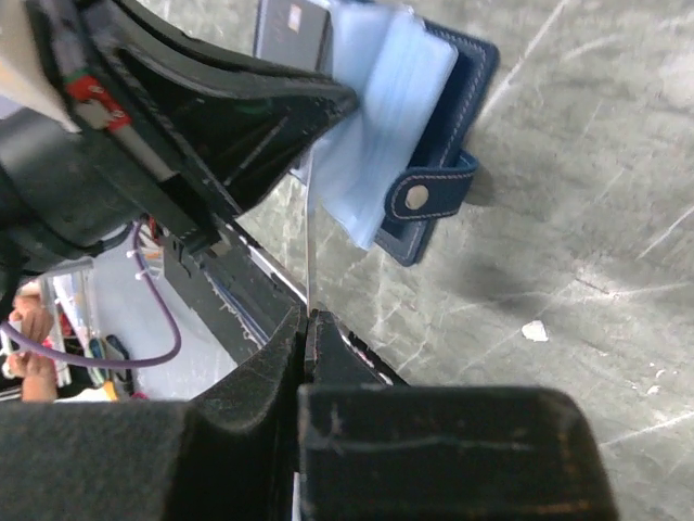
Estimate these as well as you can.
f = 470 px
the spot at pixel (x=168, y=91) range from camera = 16 cm
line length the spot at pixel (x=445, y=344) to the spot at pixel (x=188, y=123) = 15 cm
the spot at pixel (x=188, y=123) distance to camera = 18 cm
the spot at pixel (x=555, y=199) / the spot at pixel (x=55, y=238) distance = 19 cm
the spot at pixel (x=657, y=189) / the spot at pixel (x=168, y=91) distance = 16 cm
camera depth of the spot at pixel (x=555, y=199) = 17 cm
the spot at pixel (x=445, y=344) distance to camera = 23 cm
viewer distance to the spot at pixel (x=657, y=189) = 15 cm
